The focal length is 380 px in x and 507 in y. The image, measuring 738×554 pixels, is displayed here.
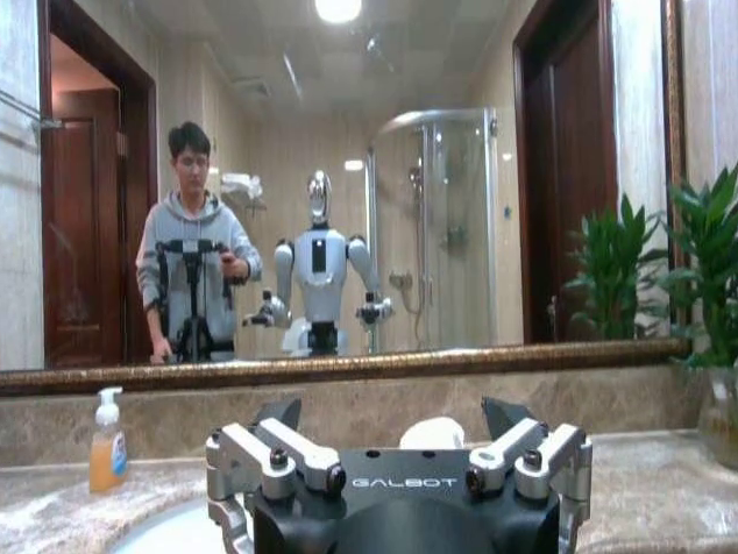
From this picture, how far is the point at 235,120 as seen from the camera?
243.7 cm

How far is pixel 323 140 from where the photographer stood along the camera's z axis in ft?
9.080

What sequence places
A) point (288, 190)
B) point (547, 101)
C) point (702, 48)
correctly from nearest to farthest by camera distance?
1. point (702, 48)
2. point (547, 101)
3. point (288, 190)

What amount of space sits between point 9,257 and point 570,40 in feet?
6.653

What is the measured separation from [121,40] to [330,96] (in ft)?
4.148

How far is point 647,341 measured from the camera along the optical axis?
2.402ft

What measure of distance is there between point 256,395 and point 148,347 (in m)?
1.365

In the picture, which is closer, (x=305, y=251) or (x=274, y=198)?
(x=305, y=251)

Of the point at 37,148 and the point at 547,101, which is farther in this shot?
the point at 547,101

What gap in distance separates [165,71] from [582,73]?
2.002 metres

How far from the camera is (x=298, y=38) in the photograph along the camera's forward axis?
84.86 inches

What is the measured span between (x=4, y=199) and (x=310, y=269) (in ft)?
3.203

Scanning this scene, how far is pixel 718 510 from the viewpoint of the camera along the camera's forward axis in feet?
1.551

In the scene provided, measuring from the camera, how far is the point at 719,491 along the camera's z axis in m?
0.513

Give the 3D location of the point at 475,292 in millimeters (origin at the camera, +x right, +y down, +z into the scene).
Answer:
(744, 77, 2607)

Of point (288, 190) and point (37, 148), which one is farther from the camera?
point (288, 190)

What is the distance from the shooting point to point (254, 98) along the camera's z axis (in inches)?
100.75

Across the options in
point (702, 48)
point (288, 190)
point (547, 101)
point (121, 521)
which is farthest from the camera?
point (288, 190)

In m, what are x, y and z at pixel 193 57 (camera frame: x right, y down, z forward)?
(-0.941, -0.886, 2.015)

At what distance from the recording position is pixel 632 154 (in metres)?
0.981

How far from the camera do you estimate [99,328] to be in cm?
181.1

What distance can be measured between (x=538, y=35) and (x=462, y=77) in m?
1.038

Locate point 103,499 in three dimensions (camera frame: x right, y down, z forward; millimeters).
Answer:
(-447, 281, 626)
